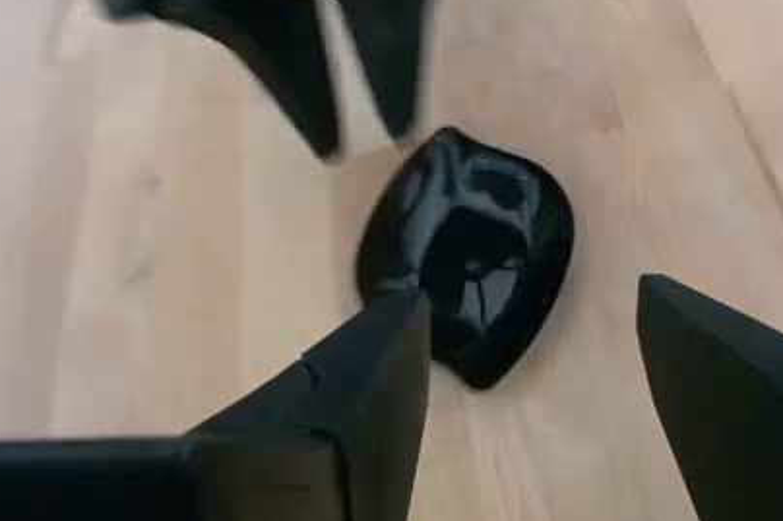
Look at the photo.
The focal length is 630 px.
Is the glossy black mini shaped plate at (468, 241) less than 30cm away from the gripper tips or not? yes
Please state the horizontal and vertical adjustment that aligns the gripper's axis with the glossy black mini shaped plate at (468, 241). left: 1.1cm, down: 4.3cm
